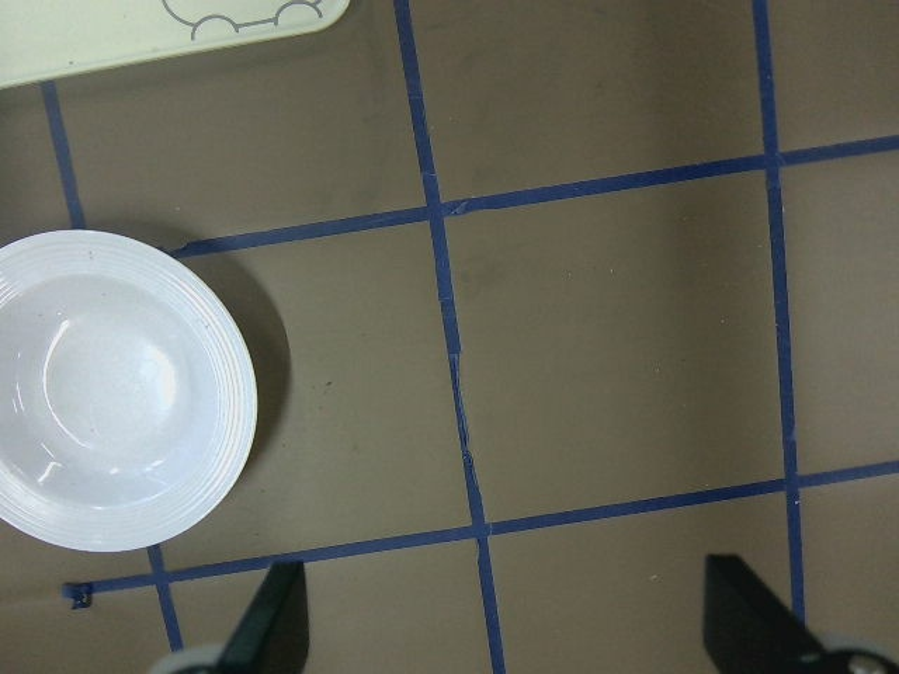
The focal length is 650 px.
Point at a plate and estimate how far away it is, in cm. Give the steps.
Pixel: (129, 382)
Opposite edges: (128, 239), (128, 548)
Size in the image = 548 - 239 = 309 px
Actual size: about 21.7 cm
Distance = focal length * actual size / size in the image = 650 * 21.7 / 309 = 45.6 cm
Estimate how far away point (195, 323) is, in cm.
44.1
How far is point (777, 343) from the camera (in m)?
0.480
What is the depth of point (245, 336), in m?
0.473
